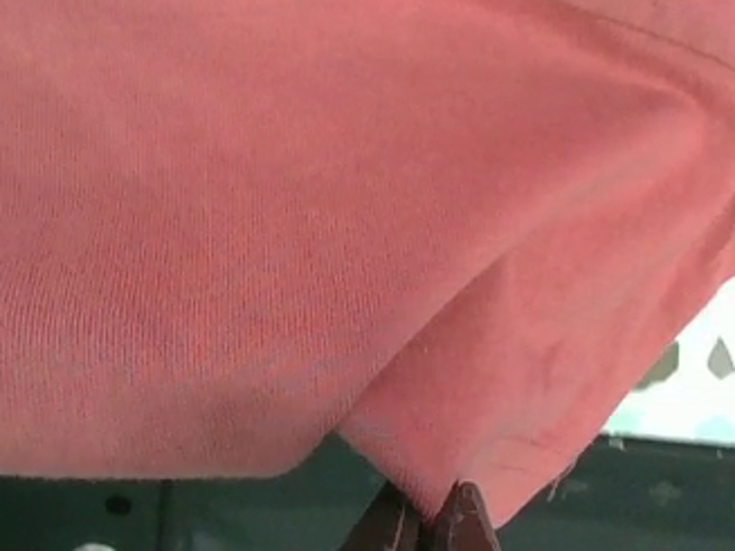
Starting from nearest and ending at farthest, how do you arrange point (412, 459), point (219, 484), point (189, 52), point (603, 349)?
point (412, 459) → point (189, 52) → point (603, 349) → point (219, 484)

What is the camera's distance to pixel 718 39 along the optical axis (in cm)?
18.0

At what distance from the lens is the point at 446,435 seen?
0.459 ft

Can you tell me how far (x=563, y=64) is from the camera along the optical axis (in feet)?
0.562

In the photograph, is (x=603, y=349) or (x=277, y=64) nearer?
(x=277, y=64)

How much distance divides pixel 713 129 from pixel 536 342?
0.061 m

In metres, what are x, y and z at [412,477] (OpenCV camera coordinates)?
(0.007, 0.031, 0.134)

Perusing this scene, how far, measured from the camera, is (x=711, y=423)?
23.1cm

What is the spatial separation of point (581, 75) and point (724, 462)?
0.126 meters

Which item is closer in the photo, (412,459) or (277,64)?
(412,459)

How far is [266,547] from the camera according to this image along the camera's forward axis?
23.7 cm

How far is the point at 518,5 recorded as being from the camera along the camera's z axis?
0.171 meters

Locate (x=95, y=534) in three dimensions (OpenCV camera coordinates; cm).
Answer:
(-6.8, 6.6, 22.6)

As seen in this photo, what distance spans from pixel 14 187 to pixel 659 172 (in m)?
0.120

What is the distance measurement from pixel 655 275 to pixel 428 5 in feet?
0.248

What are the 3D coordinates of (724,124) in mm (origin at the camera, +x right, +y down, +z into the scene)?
(76, -32, 182)

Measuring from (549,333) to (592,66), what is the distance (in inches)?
2.11

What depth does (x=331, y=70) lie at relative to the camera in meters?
0.165

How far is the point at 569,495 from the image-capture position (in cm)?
23.5

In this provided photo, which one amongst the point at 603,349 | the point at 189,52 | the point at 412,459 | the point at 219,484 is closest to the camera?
the point at 412,459

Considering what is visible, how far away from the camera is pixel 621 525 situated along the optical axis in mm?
242

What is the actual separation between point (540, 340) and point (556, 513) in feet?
0.281

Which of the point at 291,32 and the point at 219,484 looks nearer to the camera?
the point at 291,32
